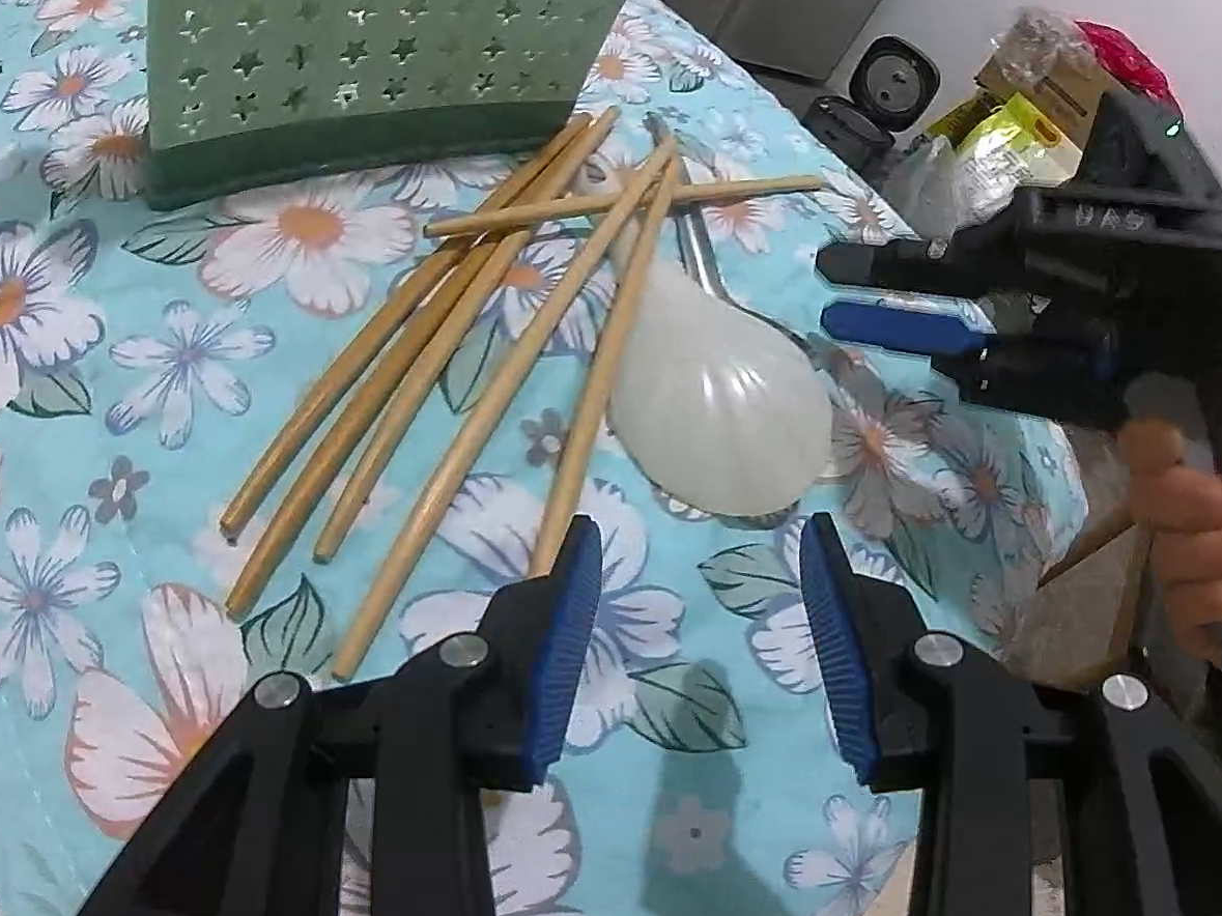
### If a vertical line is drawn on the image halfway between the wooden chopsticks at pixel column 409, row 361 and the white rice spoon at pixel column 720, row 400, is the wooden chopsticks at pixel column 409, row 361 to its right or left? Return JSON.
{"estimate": "left"}

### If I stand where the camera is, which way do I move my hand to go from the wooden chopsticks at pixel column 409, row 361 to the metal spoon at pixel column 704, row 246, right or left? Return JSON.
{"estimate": "right"}

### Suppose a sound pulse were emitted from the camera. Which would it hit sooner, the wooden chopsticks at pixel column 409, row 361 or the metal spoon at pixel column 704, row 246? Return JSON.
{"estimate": "the wooden chopsticks"}

